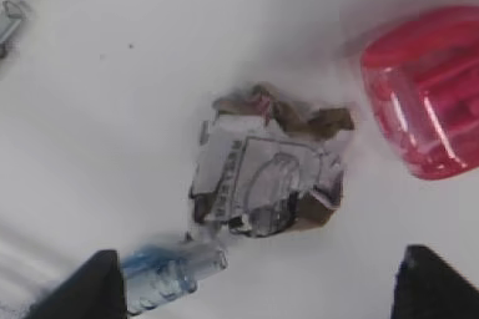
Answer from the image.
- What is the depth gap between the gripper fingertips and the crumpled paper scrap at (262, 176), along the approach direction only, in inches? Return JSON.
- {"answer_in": 0.9}
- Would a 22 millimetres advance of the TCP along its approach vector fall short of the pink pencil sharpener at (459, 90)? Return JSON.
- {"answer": true}
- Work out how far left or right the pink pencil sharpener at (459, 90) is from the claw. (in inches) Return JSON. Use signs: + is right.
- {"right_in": 1.9}
